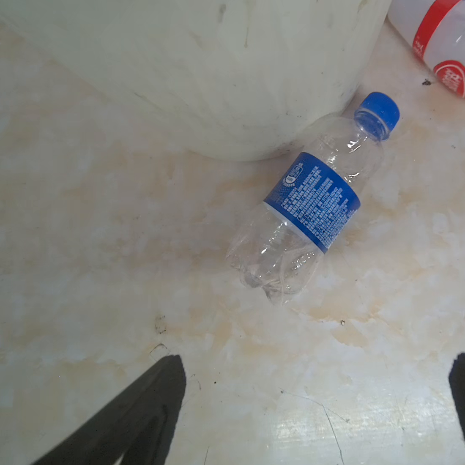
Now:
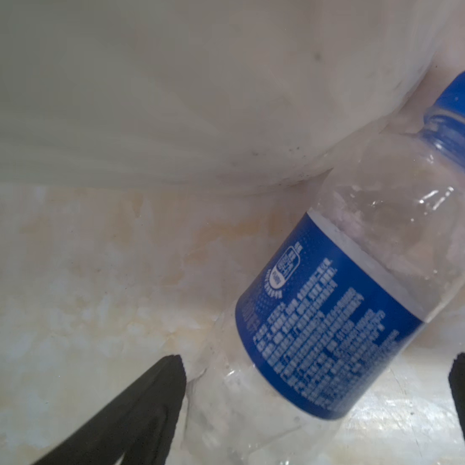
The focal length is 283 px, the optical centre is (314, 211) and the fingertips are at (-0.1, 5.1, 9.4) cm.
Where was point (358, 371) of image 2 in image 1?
[331, 218]
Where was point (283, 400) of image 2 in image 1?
[296, 235]
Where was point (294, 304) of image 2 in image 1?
[301, 186]
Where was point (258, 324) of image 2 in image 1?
[282, 199]
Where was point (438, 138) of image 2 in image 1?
[361, 122]
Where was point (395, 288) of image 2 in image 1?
[345, 178]
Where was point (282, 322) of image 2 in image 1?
[296, 195]
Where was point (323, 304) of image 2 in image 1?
[315, 185]
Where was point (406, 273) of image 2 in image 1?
[350, 172]
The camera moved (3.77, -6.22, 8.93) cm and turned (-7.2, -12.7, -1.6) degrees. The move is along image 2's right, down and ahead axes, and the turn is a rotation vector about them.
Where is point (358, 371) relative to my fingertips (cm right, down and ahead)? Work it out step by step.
In image 1: (331, 218)
Lens distortion: small
Without the rotation = (331, 218) rotated by (7.2, 12.7, 1.6) degrees = (397, 183)
Shift in y = 183 - 371 = -188 px
Pixels from centre = 183 - 211 = -28 px
Depth = (focal length * move down - pixels from centre * move ahead) / shift = (283 * (-6.22) - (-28) * 8.93) / (-188) = (-1760.26 - (-250.04)) / (-188) = -1510.22 / (-188) = 8.0 cm
Right of the camera ≈ 1.2 cm
Down from the camera ≈ 4.2 cm
Offset = (right, down, depth) - fingertips = (1.2, 4.2, 8.0) - (-0.1, 5.1, 9.4) = (1.3, -0.9, -1.4) cm
Is that point where the fingertips would close? maybe
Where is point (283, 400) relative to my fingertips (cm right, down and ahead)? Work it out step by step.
In image 1: (296, 235)
Lens distortion: small
Without the rotation = (296, 235) rotated by (7.2, 12.7, 1.6) degrees = (359, 200)
Shift in y = 200 - 400 = -200 px
Pixels from centre = 200 - 211 = -11 px
Depth = (focal length * move down - pixels from centre * move ahead) / shift = (283 * (-6.22) - (-11) * 8.93) / (-200) = (-1760.26 - (-98.23)) / (-200) = -1662.03 / (-200) = 8.3 cm
Right of the camera ≈ -0.9 cm
Down from the camera ≈ 5.2 cm
Offset = (right, down, depth) - fingertips = (-0.9, 5.2, 8.3) - (-0.1, 5.1, 9.4) = (-0.8, 0.1, -1.1) cm
Is that point where the fingertips would close? yes
